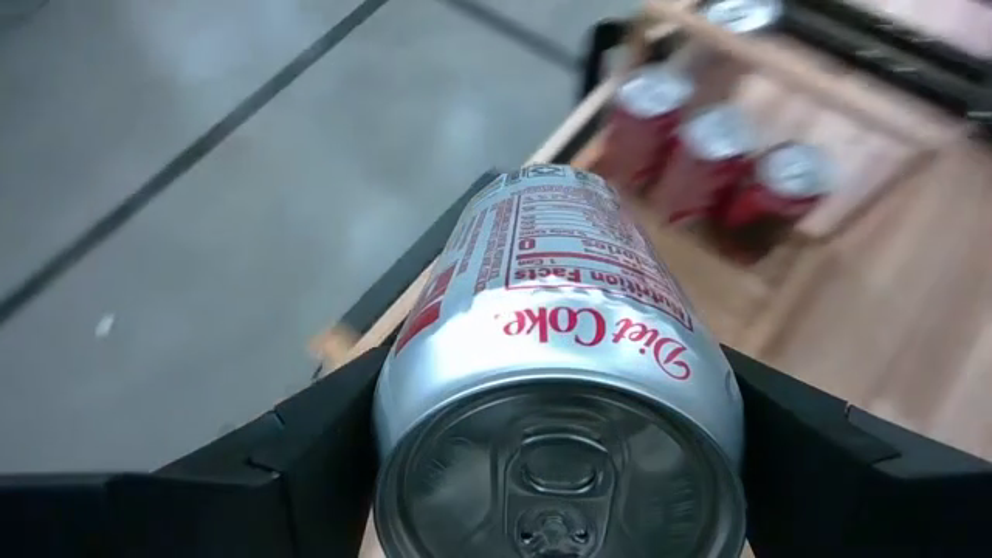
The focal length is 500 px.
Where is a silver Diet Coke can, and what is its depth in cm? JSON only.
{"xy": [566, 332], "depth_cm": 7.3}
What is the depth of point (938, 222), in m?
0.51
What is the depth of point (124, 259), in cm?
149.8
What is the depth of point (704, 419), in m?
0.07
